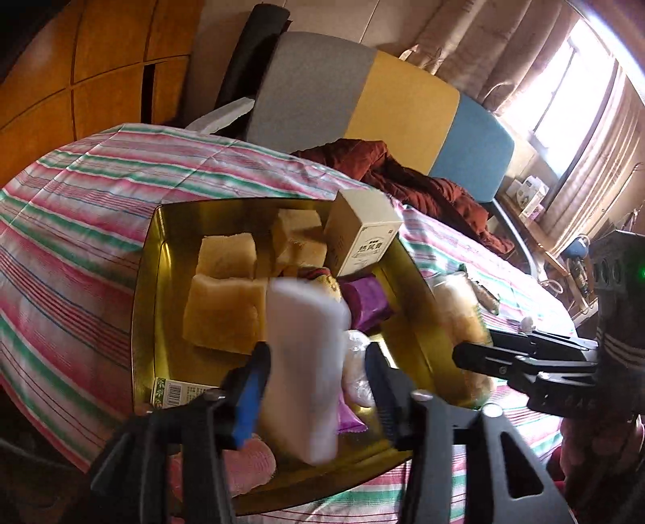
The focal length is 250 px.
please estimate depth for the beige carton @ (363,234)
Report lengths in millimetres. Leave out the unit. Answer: 221
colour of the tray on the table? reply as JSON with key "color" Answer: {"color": "gold"}
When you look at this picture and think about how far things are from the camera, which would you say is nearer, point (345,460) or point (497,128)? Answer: point (345,460)
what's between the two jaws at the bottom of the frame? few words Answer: a blurry white object
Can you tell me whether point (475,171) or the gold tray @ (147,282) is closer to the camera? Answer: gold tray @ (147,282)
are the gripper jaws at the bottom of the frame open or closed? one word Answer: open
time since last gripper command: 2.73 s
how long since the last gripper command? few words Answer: 2.73 s
